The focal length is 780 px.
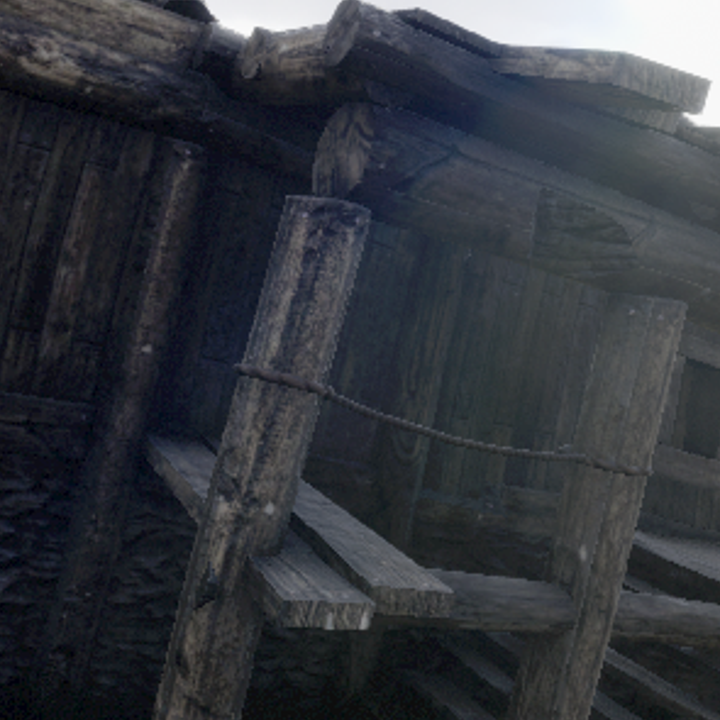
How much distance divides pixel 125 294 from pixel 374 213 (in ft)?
7.59

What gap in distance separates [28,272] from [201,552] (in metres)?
2.61

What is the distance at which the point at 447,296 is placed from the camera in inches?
267

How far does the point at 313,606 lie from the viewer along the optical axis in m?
3.43

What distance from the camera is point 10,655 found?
17.3 ft

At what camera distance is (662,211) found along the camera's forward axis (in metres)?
4.97

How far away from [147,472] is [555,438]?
13.1ft

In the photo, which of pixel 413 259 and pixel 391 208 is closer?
pixel 391 208

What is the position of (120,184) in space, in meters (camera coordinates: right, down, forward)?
(-1.73, -1.26, 5.41)

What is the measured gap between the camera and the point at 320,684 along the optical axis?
261 inches

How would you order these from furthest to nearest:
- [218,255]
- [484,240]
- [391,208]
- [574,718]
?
[218,255] → [574,718] → [484,240] → [391,208]

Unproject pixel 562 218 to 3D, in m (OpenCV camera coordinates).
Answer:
(1.05, -0.77, 4.55)

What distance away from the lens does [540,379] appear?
7652 millimetres

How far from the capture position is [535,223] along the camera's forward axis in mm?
4482

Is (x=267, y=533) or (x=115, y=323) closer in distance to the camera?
(x=267, y=533)

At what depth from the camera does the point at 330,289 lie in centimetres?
380

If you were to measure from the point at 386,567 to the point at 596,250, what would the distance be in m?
2.15

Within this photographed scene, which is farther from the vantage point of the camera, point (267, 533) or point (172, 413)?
point (172, 413)

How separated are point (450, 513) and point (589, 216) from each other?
3.37 metres

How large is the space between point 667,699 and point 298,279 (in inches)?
163

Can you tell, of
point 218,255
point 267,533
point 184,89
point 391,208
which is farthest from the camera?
point 218,255

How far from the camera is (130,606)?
18.7ft

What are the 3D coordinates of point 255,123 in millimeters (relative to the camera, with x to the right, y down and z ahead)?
(-807, -1757, 5781)
